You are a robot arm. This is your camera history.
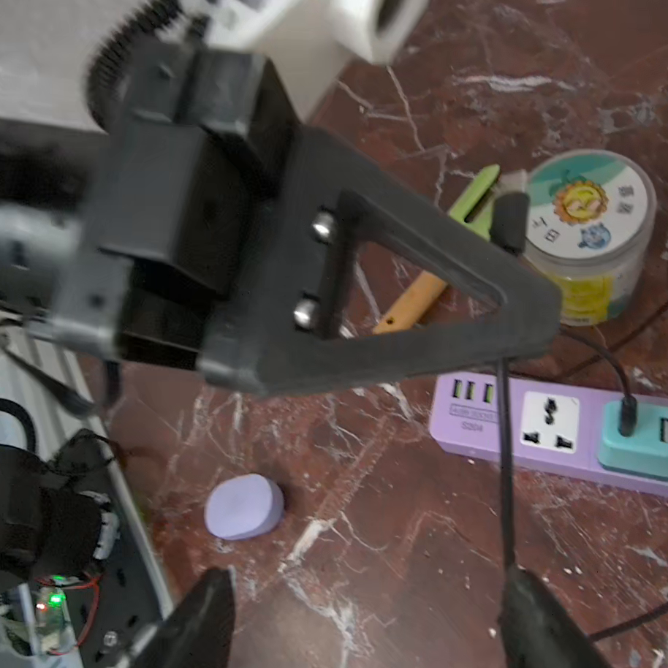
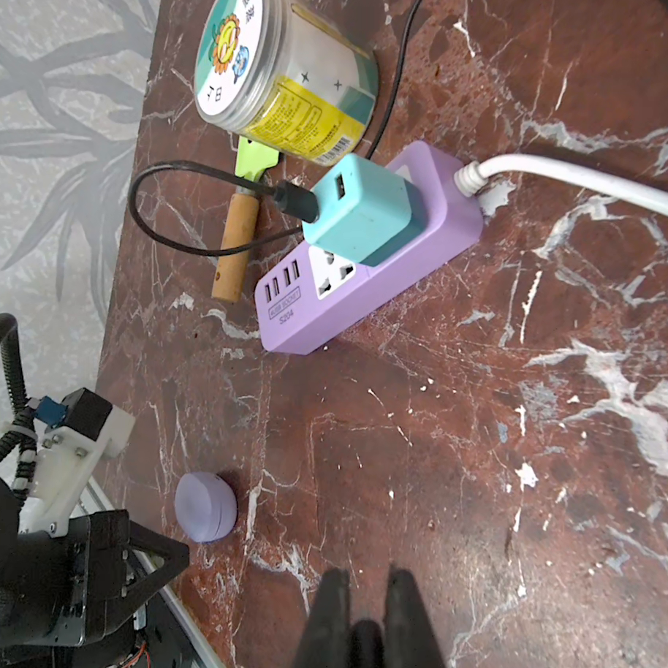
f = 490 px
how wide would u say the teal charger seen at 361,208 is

That'd be about 52 mm.

